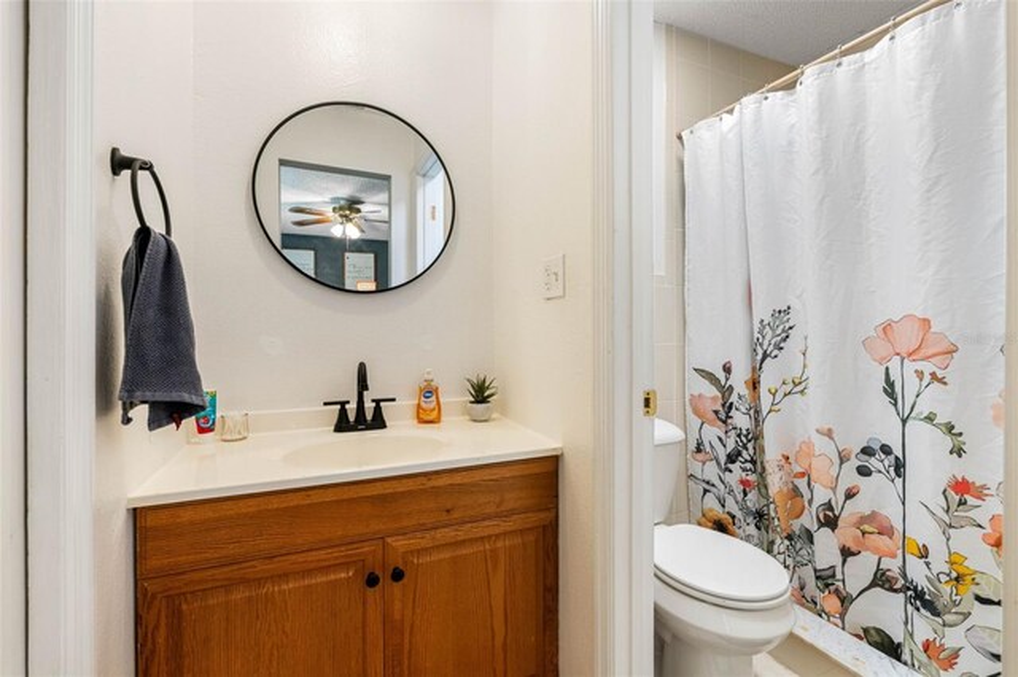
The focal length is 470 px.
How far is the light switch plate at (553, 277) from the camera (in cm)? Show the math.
Edge pixels: (553, 256), (554, 299)
Physical span ~ 11.4 cm
Span in pixels = sqrt((554 - 553)**2 + (299 - 256)**2) = 43 px
Depth = focal length * physical span / span in pixels = 470 * 11.4 / 43 = 124.6 cm
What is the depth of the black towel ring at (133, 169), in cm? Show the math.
Edge pixels: (117, 147), (167, 236)
Physical span ~ 18.5 cm
Span in pixels = sqrt((167 - 117)**2 + (236 - 147)**2) = 102 px
Depth = focal length * physical span / span in pixels = 470 * 18.5 / 102 = 85.2 cm
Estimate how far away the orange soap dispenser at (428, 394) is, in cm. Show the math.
Edge pixels: (428, 370), (428, 424)
Physical span ~ 18.1 cm
Span in pixels = 424 - 370 = 54 px
Depth = focal length * physical span / span in pixels = 470 * 18.1 / 54 = 157.5 cm
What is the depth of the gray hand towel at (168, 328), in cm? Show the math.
Edge pixels: (142, 226), (165, 427)
Physical span ~ 37.1 cm
Span in pixels = sqrt((165 - 142)**2 + (427 - 226)**2) = 202 px
Depth = focal length * physical span / span in pixels = 470 * 37.1 / 202 = 86.3 cm
